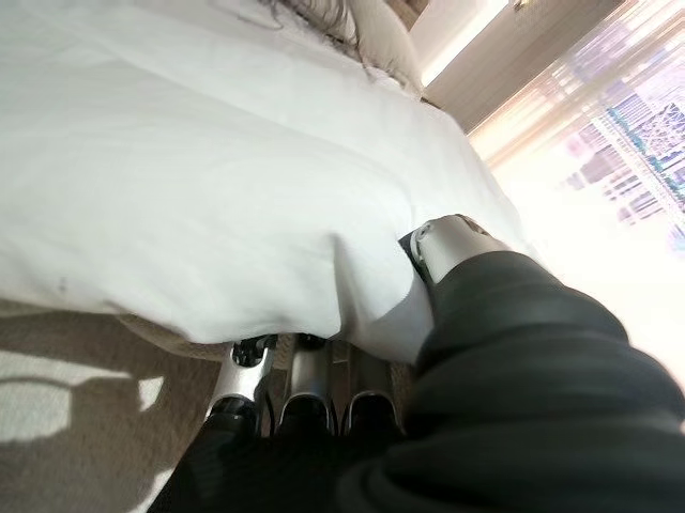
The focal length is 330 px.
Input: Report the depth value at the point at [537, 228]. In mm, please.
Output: Depth: 2576 mm.
